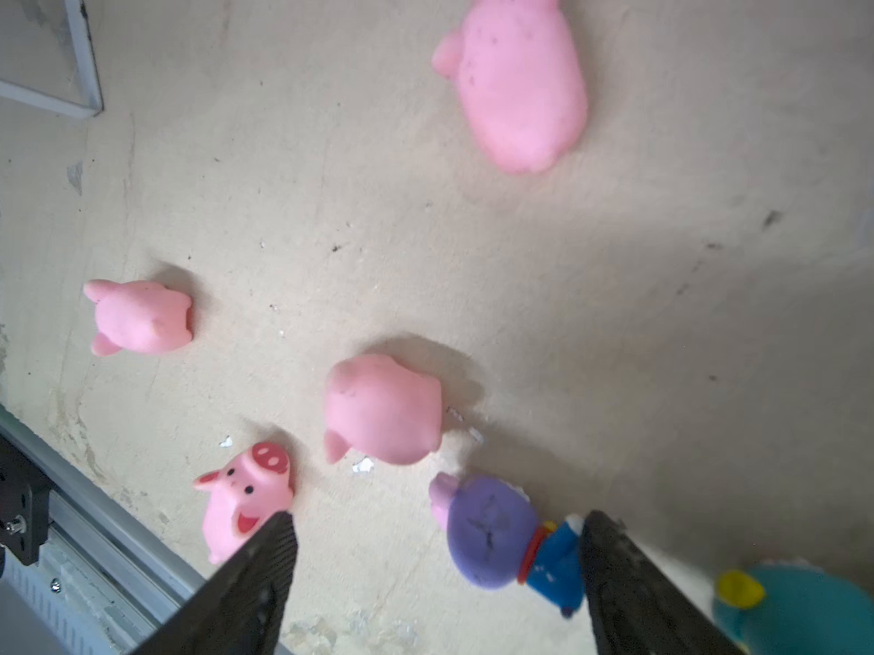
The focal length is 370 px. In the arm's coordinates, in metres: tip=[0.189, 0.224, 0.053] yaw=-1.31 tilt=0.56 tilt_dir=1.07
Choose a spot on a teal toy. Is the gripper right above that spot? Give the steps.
Teal toy: pixel (795, 613)
Spot straight below the gripper: (457, 504)
Error right in the picture ~ 0.077 m
Error up in the picture ~ -0.008 m
Picture right, in the arm's axes = (cos(yaw), sin(yaw)) = (cos(-1.31), sin(-1.31)) = (0.258, -0.966)
Picture up, in the arm's axes = (-sin(yaw), cos(yaw)) = (0.966, 0.258)
Move = error right * picture right + error up * picture up = 0.077 * (0.258, -0.966) + (-0.008) * (0.966, 0.258) = (0.012, -0.076) m
Target = tip + move = (0.189, 0.224) + (0.012, -0.076) = (0.201, 0.148) m
Distance to move = sqrt(0.012**2 + (-0.076)**2) = 0.077 m
Lined up (within 0.02 m)? 0.077 >= 0.02, so no
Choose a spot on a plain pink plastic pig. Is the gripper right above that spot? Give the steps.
Plain pink plastic pig: pixel (508, 58)
Spot straight below the gripper: (457, 504)
Error right in the picture ~ 0.014 m
Error up in the picture ~ 0.110 m
Picture right, in the arm's axes = (cos(yaw), sin(yaw)) = (cos(-1.31), sin(-1.31)) = (0.258, -0.966)
Picture up, in the arm's axes = (-sin(yaw), cos(yaw)) = (0.966, 0.258)
Move = error right * picture right + error up * picture up = 0.014 * (0.258, -0.966) + 0.110 * (0.966, 0.258) = (0.110, 0.015) m
Target = tip + move = (0.189, 0.224) + (0.110, 0.015) = (0.299, 0.239) m
Distance to move = sqrt(0.110**2 + 0.015**2) = 0.111 m
Lined up (within 0.02 m)? 0.111 >= 0.02, so no
